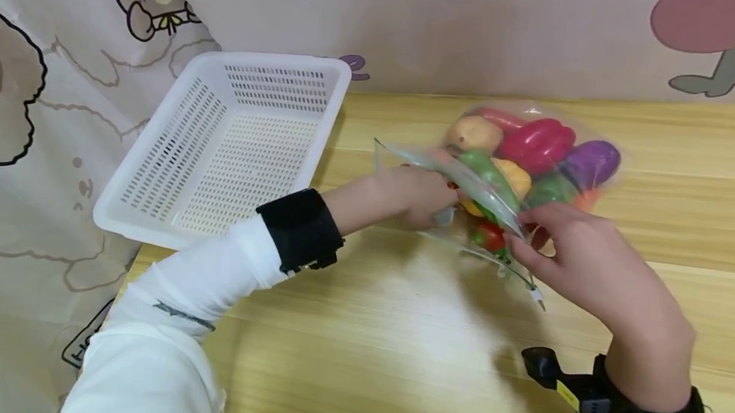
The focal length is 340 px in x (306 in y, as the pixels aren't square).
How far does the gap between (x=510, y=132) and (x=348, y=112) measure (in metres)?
0.257

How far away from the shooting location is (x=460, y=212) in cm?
48.0

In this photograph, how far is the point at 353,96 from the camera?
61.1cm

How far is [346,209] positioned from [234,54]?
0.414 metres

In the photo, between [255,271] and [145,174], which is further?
[145,174]

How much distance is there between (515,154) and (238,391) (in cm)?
47.2

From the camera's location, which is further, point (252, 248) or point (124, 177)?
point (124, 177)

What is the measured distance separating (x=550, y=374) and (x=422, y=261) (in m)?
0.189

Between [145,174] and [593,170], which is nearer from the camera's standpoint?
[593,170]

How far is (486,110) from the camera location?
532mm

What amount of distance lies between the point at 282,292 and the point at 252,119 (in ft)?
1.102

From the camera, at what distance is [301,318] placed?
0.432m

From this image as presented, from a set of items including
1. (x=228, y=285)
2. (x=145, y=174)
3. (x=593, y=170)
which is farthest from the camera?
(x=145, y=174)

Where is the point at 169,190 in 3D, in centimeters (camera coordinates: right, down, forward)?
(-30.4, -2.8, 50.3)

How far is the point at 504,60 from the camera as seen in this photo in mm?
500

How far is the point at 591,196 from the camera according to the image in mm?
425

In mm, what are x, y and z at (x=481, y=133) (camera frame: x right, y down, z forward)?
(144, -103, 461)

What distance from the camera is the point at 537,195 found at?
416 millimetres

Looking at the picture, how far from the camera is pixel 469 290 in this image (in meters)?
0.438

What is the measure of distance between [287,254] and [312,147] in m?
0.217

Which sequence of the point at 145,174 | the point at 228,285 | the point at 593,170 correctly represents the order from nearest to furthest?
the point at 228,285 < the point at 593,170 < the point at 145,174

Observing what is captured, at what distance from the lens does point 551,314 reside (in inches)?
16.44

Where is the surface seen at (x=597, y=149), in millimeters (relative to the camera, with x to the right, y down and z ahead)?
(273, -75, 447)
